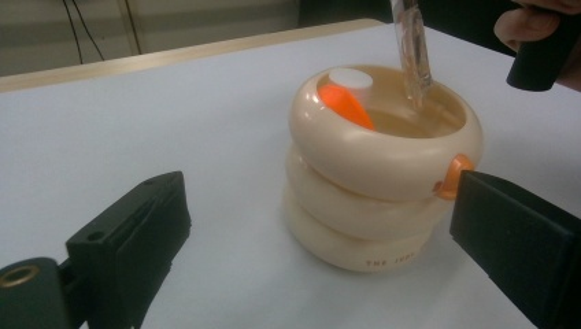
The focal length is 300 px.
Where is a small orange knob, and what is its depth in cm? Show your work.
Pixel: (451, 174)
Edges: (441, 198), (466, 156)
Span in pixels = √((466 − 441)² + (198 − 156)²) = 49 px
Actual span ≈ 2.1 cm
Depth = focal length × actual span / span in pixels = 300 × 2.1 / 49 = 12.9 cm
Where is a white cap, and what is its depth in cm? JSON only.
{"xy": [351, 78], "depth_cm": 17.0}
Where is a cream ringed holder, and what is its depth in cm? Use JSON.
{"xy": [384, 170], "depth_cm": 12.8}
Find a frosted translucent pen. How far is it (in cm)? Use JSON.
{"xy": [413, 48], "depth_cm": 15.4}
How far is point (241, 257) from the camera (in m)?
0.19
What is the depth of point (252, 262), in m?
0.19
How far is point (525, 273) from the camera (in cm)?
6.7
